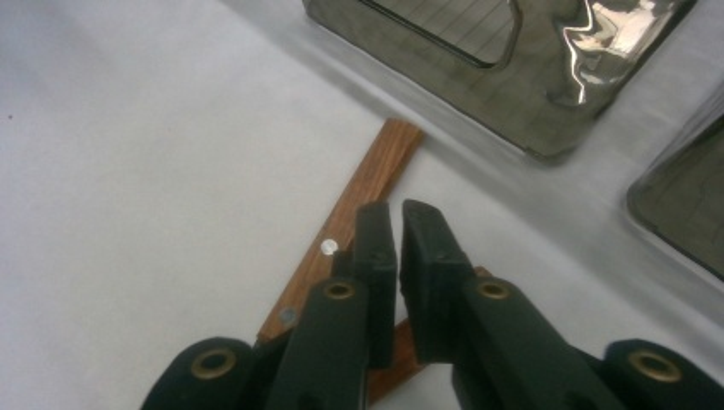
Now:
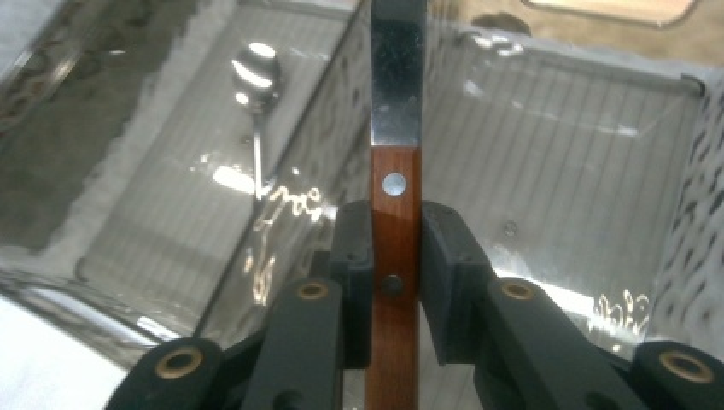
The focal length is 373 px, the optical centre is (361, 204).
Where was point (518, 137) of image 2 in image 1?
out of view
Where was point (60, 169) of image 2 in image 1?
out of view
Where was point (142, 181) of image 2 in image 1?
out of view
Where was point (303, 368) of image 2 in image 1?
on the gripper
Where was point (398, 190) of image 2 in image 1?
moved
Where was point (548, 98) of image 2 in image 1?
out of view
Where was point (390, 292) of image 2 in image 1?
moved
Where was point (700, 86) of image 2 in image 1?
out of view
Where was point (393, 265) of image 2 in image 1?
moved
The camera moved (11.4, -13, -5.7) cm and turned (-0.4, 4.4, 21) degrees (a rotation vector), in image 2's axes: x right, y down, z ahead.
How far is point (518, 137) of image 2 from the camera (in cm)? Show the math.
In image 1: out of view, so can't triangulate
Estimated depth ≈ 23.2 cm
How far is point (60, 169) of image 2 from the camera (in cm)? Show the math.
In image 1: out of view, so can't triangulate
Estimated depth ≈ 27.9 cm
